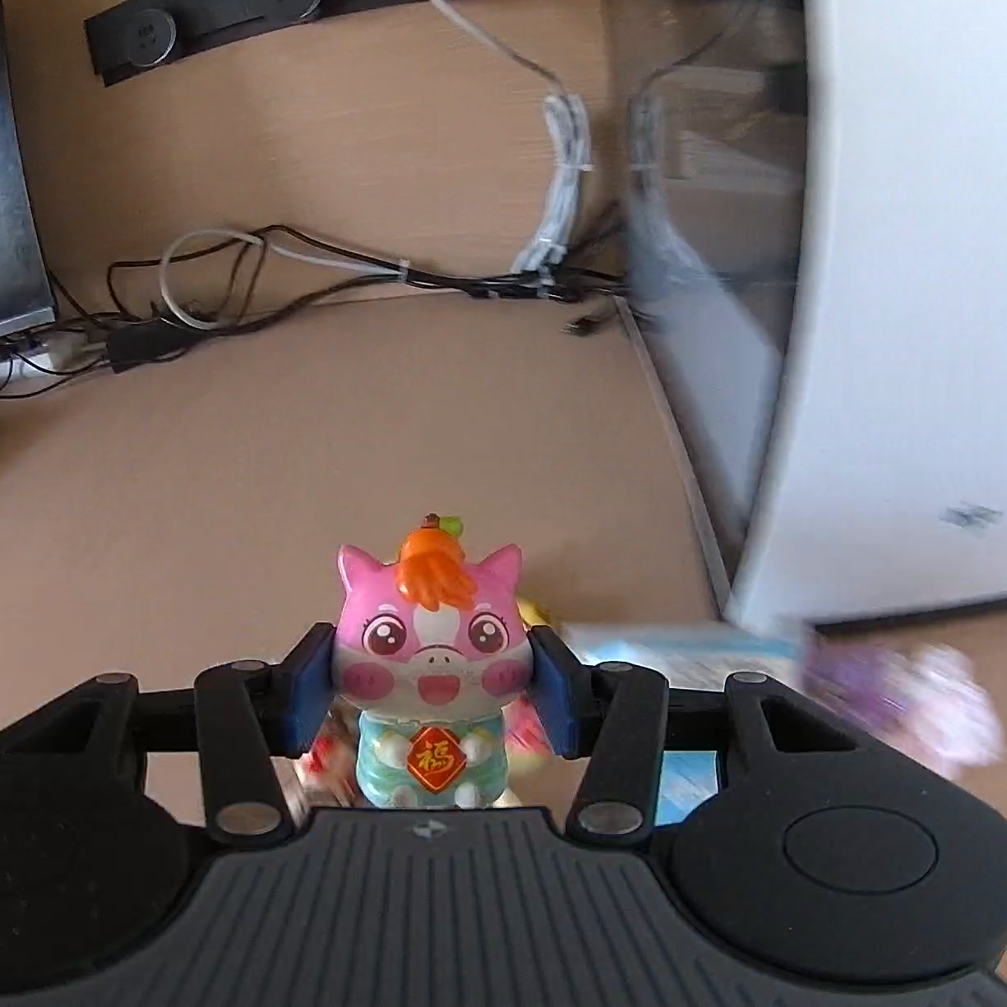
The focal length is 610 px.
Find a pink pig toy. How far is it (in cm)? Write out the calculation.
Position in the image: (431, 662)
Endpoints: (333, 662), (533, 662)
Span in the image = 533 - 333 = 200 px
Actual span ≈ 4.0 cm
Distance from the camera = focal length × actual span / span in the image = 610 × 4.0 / 200 = 12.2 cm
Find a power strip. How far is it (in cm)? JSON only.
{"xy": [274, 3], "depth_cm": 38.6}
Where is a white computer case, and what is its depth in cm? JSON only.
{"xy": [915, 308], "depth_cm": 13.9}
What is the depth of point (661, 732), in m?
0.074
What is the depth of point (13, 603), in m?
0.347
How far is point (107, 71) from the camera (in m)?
0.412
